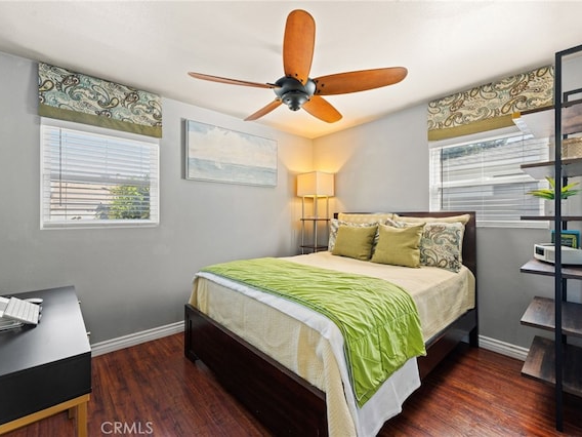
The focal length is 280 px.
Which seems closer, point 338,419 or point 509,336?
point 338,419

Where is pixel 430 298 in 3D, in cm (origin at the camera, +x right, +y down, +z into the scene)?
(98, 56, 201)

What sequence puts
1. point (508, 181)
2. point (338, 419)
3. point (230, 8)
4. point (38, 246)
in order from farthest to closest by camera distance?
point (508, 181)
point (38, 246)
point (230, 8)
point (338, 419)

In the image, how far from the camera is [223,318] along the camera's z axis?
2.01m

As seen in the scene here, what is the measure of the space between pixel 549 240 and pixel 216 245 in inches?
125

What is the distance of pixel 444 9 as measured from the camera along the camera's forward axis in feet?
5.59

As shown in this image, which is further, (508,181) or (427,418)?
(508,181)

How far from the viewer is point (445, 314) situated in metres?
2.19

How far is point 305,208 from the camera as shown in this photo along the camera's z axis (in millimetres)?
4340

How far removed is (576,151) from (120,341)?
3.81m

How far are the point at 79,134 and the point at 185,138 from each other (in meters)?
0.96

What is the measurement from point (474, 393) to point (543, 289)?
3.66ft

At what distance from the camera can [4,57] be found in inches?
81.2

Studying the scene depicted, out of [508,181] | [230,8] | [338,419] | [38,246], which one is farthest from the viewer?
[508,181]

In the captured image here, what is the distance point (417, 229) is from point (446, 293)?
25.3 inches

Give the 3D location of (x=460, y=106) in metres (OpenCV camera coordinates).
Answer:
(1.67, -1.11, 2.82)

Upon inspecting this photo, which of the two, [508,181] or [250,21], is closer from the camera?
[250,21]

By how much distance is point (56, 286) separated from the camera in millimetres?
2275

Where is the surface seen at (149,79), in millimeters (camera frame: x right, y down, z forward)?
(-1308, -1276, 2513)

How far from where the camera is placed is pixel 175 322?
2966mm

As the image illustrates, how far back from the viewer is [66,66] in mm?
2245

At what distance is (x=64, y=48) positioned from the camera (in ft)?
6.62

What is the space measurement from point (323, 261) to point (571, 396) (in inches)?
78.8
